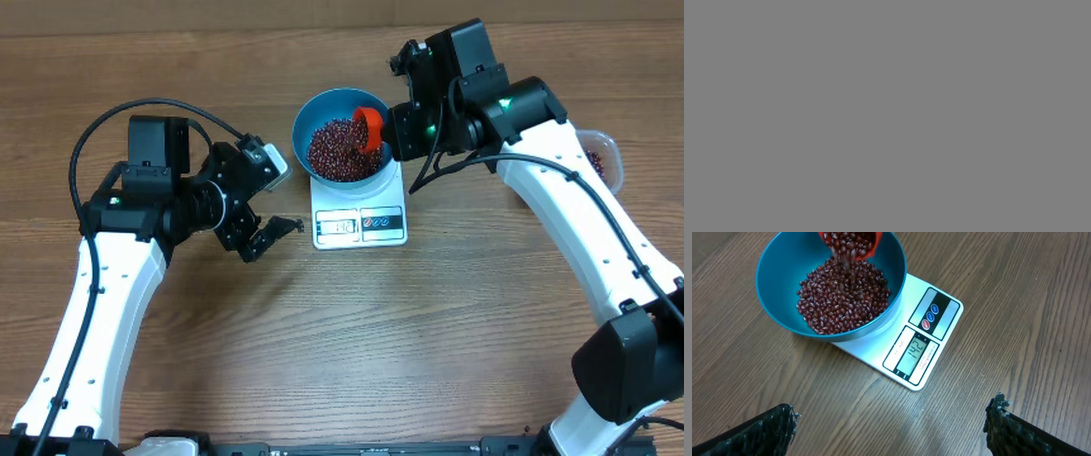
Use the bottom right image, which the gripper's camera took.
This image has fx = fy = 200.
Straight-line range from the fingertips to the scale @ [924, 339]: 19.8 cm.
